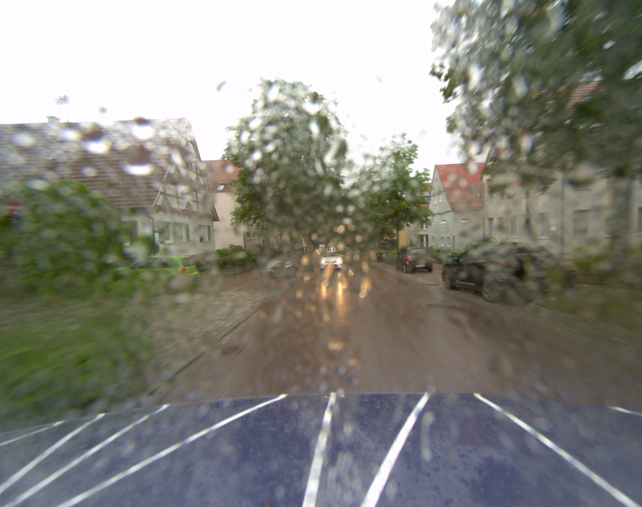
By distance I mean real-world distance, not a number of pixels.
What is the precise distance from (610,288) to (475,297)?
359 centimetres

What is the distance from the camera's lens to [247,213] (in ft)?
72.9

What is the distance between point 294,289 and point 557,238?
15293 millimetres

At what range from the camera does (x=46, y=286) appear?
9220 millimetres

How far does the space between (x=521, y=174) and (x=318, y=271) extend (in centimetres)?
1660

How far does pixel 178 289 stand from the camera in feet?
41.2

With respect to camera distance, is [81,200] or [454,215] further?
[454,215]

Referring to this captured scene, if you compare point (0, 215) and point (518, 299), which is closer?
point (518, 299)

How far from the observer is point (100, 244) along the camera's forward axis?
10.2 m

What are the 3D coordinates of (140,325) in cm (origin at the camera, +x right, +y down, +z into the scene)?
(-244, 98, 392)

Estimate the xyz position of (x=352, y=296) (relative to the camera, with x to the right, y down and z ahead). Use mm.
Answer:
(1143, 1510, 9794)

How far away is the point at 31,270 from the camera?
30.0ft

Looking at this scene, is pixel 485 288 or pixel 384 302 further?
pixel 384 302

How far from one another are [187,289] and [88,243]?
421 centimetres

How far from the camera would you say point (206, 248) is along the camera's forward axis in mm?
22854

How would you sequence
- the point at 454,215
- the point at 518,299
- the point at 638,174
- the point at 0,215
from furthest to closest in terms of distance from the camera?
the point at 454,215
the point at 0,215
the point at 518,299
the point at 638,174

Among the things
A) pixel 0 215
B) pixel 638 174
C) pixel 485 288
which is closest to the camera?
pixel 638 174

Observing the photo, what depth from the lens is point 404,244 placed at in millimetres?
53734

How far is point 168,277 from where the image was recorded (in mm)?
12355

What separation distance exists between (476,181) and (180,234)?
29.6 m

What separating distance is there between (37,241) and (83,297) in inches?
85.0

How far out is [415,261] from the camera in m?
16.0

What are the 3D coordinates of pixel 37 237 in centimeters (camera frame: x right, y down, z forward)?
(-888, -51, 924)
